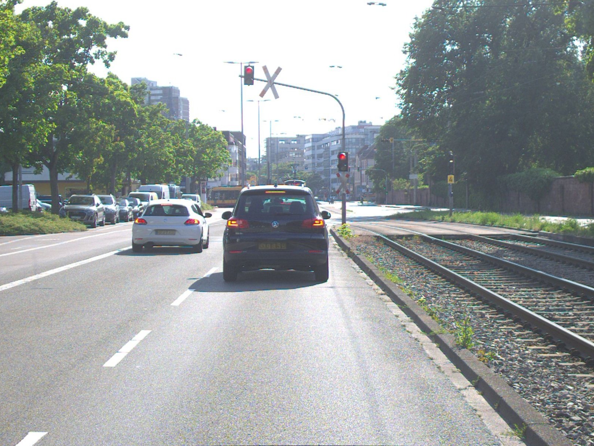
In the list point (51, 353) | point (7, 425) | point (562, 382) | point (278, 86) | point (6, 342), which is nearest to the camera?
point (7, 425)

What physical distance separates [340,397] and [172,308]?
739cm

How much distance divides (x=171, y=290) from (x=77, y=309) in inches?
120

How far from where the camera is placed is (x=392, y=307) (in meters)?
16.9

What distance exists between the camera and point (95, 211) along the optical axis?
65245 millimetres

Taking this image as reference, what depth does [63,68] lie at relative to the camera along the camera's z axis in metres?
60.8

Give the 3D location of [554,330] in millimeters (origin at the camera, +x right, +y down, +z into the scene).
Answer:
(2774, 1156, 13711)

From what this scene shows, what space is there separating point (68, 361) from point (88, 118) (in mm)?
55847

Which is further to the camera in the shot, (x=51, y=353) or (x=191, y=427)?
(x=51, y=353)

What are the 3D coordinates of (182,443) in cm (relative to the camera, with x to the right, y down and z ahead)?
(-68, 130, 757)

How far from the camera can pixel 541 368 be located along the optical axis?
1079cm

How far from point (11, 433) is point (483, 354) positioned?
5.06 metres

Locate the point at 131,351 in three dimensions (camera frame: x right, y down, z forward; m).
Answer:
(-1.55, 1.20, 11.94)

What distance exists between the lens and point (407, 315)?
622 inches

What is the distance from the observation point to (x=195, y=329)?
1394 centimetres

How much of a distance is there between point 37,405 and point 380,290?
36.7 ft

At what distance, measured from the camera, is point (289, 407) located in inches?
345

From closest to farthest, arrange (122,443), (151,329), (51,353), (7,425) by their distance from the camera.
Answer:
(122,443) → (7,425) → (51,353) → (151,329)

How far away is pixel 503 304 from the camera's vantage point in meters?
17.0

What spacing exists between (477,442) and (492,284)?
1392 cm

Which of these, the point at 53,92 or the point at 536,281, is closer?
the point at 536,281

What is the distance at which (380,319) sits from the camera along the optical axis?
15.1 metres

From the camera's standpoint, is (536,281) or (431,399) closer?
(431,399)
